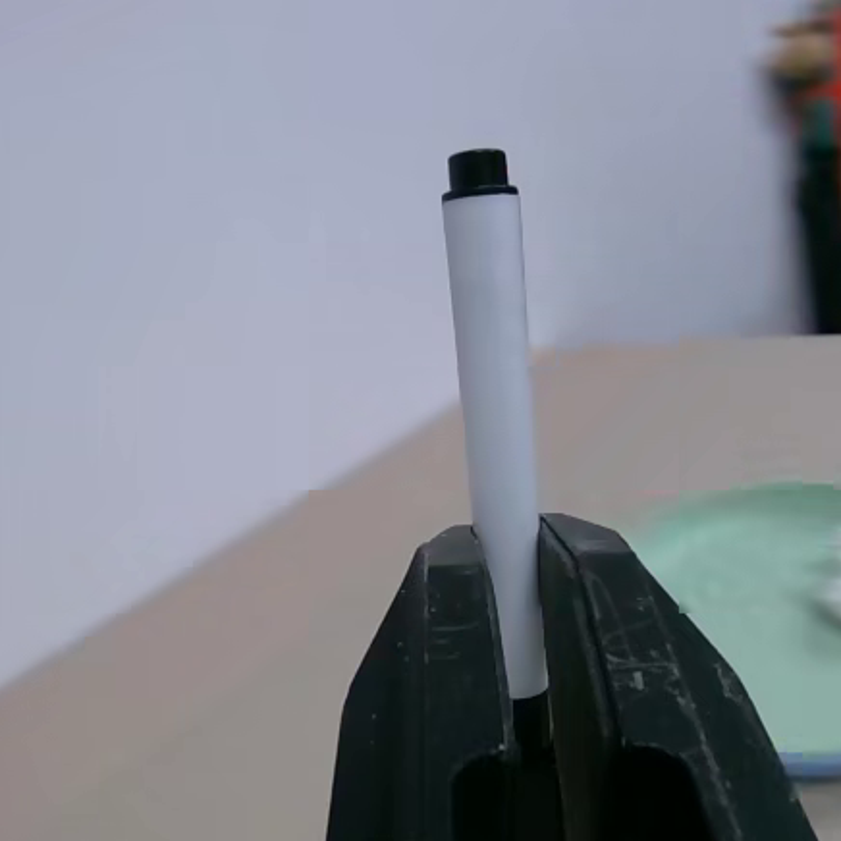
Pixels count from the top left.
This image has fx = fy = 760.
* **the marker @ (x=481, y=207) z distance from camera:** 8.4 cm.
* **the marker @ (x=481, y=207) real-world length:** 6.5 cm.
